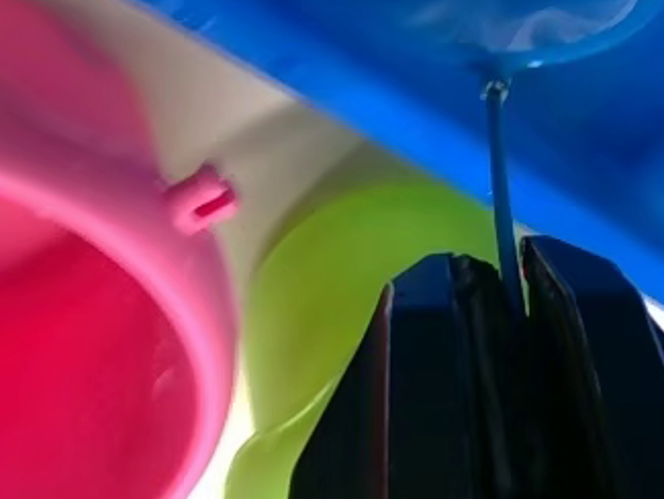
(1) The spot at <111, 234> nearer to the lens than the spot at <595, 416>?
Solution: nope
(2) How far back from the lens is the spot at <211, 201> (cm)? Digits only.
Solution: 14.0
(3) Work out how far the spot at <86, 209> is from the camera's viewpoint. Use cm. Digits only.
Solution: 12.4
